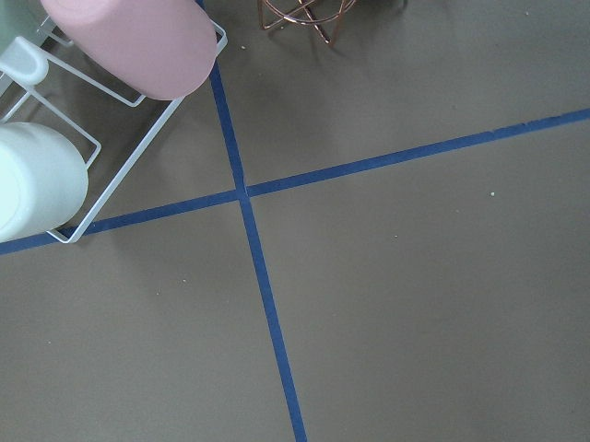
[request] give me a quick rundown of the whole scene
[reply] A grey surface is divided by crossing blue lines and is mostly empty. At the upper left, a white wire rack holds rounded pink, white and pale green items. Part of a copper-coloured wire object shows at the top edge.
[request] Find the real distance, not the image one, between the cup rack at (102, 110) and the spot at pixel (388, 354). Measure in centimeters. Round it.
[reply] 33
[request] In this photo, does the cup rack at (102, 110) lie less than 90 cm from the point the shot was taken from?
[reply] Yep.
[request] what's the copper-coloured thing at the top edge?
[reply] It's an open object made of bent copper-coloured wire, only partly in view.
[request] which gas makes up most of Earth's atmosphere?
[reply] Nitrogen
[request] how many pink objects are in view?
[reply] Just one
